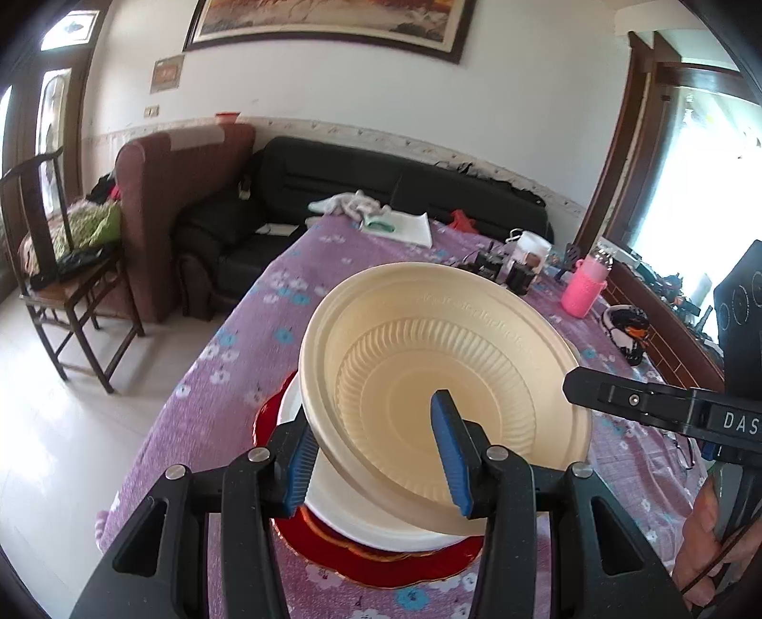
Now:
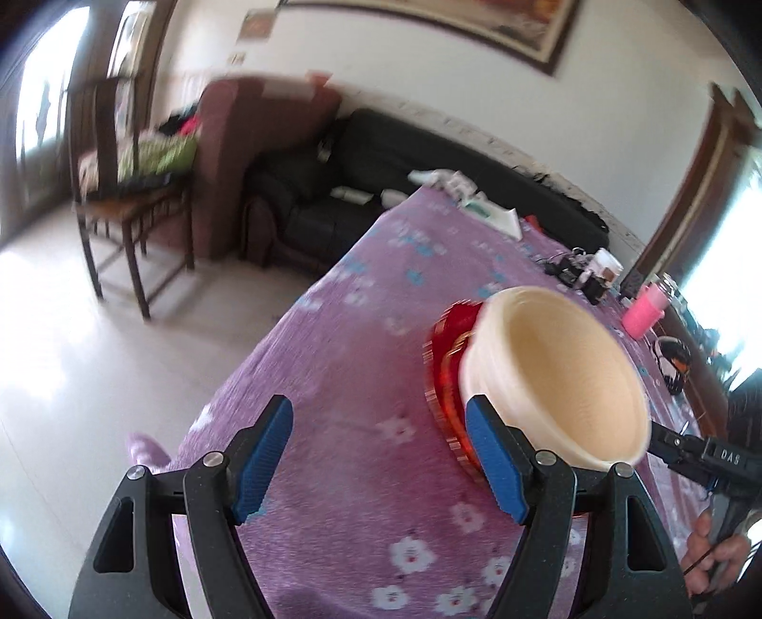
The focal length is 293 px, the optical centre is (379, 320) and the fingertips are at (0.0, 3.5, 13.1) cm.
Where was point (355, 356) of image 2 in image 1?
[214, 438]
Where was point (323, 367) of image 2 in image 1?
[186, 453]
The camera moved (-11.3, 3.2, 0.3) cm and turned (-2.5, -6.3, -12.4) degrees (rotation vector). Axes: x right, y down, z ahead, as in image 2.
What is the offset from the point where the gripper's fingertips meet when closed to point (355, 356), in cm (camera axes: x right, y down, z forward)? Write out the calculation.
In image 1: (214, 438)
Lens distortion: too large to triangulate
Depth ≈ 21.8 cm
Right of the camera = (x − centre x) × depth ÷ focal length = (355 − 379) × 21.8 ÷ 293 = -1.8 cm
Down from the camera = (y − centre y) × depth ÷ focal length = (356 − 320) × 21.8 ÷ 293 = 2.7 cm
From the fingertips = (right, down, depth) − fingertips = (-1.8, 2.7, 21.8) − (0.0, 3.5, 13.1) = (-1.8, -0.8, 8.7) cm
Between the fingers? no
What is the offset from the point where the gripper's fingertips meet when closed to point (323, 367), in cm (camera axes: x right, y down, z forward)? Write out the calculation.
In image 1: (186, 453)
Lens distortion: too large to triangulate
Depth ≈ 20.1 cm
Right of the camera = (x − centre x) × depth ÷ focal length = (323 − 379) × 20.1 ÷ 293 = -3.8 cm
Down from the camera = (y − centre y) × depth ÷ focal length = (367 − 320) × 20.1 ÷ 293 = 3.2 cm
From the fingertips = (right, down, depth) − fingertips = (-3.8, 3.2, 20.1) − (0.0, 3.5, 13.1) = (-3.8, -0.3, 7.0) cm
Between the fingers? no
